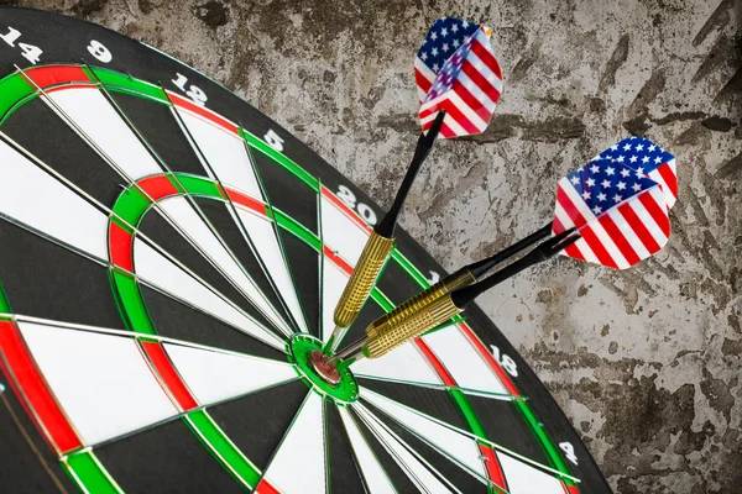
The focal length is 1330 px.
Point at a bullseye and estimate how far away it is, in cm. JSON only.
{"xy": [322, 371], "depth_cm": 45.7}
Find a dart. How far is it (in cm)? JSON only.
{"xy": [583, 209], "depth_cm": 40.2}
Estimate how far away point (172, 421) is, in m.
0.383
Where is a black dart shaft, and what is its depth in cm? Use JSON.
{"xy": [409, 177], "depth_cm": 43.8}
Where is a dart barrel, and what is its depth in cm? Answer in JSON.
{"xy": [421, 301], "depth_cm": 42.3}
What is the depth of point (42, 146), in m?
0.427
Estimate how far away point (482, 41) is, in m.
0.413
